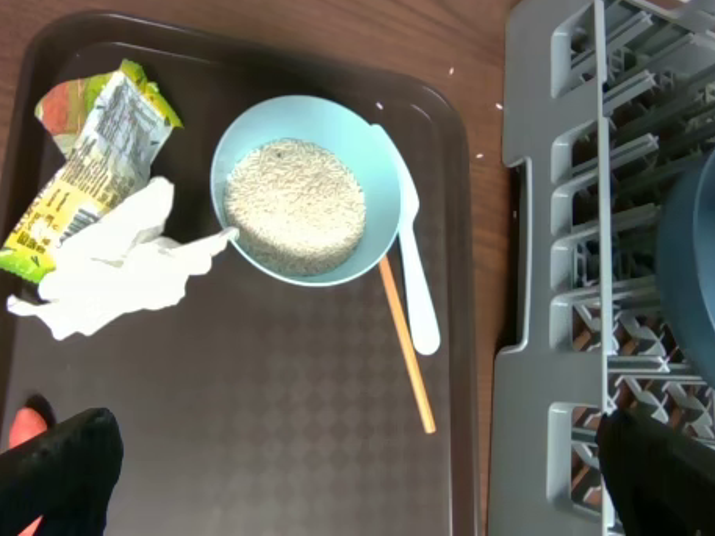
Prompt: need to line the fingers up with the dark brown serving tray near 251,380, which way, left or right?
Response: left

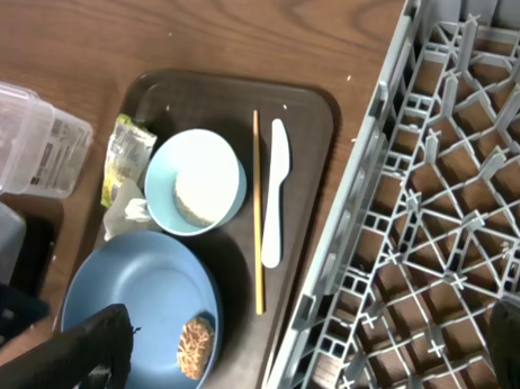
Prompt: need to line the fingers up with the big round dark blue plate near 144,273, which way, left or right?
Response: left

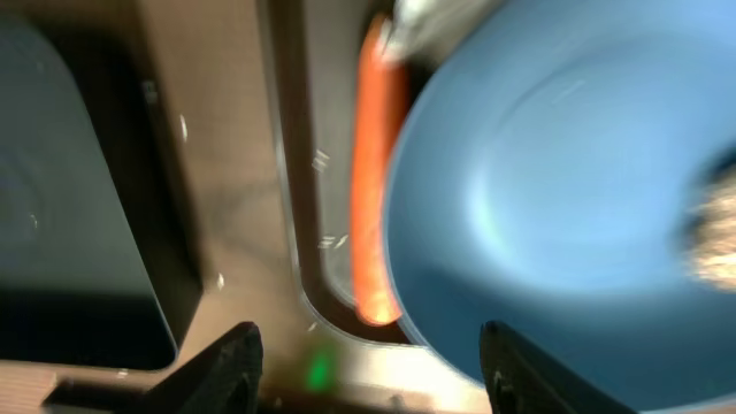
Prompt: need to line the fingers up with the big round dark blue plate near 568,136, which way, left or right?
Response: right

